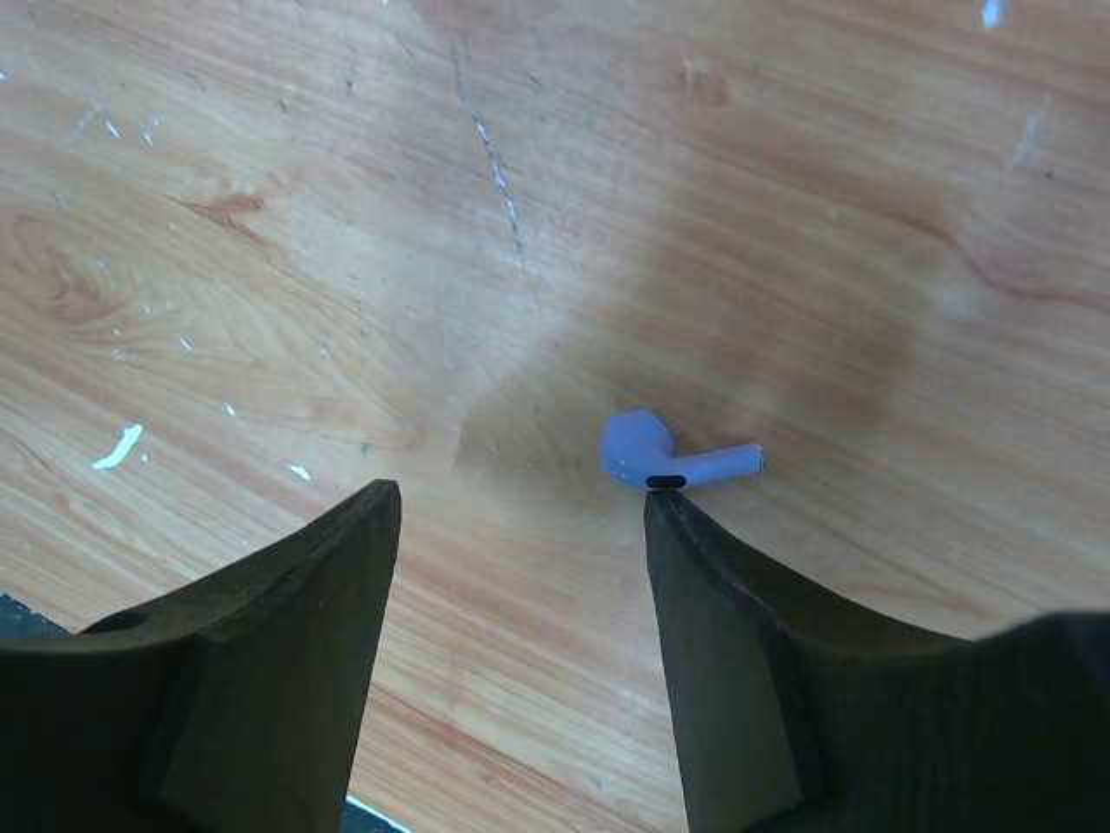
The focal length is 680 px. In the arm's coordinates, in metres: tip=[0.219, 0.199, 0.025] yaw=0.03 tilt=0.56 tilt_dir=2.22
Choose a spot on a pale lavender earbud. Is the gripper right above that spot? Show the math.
Pale lavender earbud: at (637, 443)
Going straight down, the gripper lands at: (542, 472)
Gap right in the image ≈ 0.022 m
Gap up in the image ≈ 0.013 m
Image right, in the arm's axes = (cos(yaw), sin(yaw)) = (cos(0.03), sin(0.03)) = (1.000, 0.030)
Image up, in the arm's axes = (-sin(yaw), cos(yaw)) = (-0.030, 1.000)
Move = gap right * image right + gap up * image up = 0.022 * (1.000, 0.030) + 0.013 * (-0.030, 1.000) = (0.022, 0.014) m
New position = tip + move = (0.219, 0.199) + (0.022, 0.014) = (0.241, 0.213) m
Distance to move = sqrt(0.022^2 + 0.014^2) = 0.026 m
Lined up (within 0.02 m)? 0.026 >= 0.02, so no
